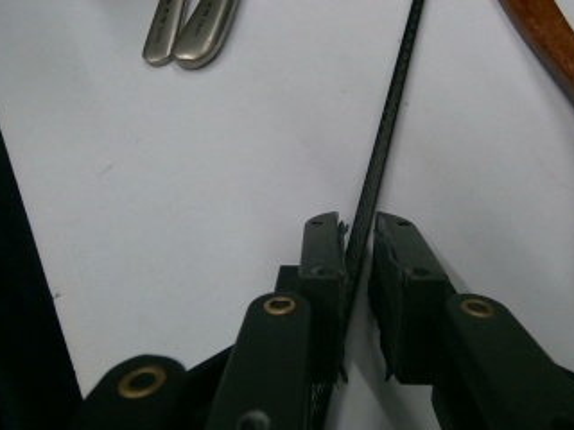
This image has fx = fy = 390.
Input: What distance is the thin black chopstick @ (390, 117) from the camera at (inches)? Just the number.
Output: 5.1
Input: Determine whether the surface at (252, 76) is located at a distance greater than 10 inches from the camera.
Output: No.
Input: Compare the depth of the surface at (339, 115) and the surface at (415, 275); which is closer to the camera?
Output: surface at (415, 275)
Input: depth from camera for the surface at (192, 240)
In inches, please. Just the number.
Output: 5.0
Input: At what distance from the camera does the surface at (481, 65) appear (inches)? Just the number.
Output: 5.1
Input: How distant is the surface at (339, 115) from the thin black chopstick @ (390, 117) (inches)? Just the number.
Output: 0.7
Input: depth of the surface at (540, 165)
In inches, please. Just the number.
Output: 4.4
Input: Not the pixel distance, the real one: how far is the surface at (540, 165) from the surface at (359, 149) (inches)? Just the number.
Output: 2.2
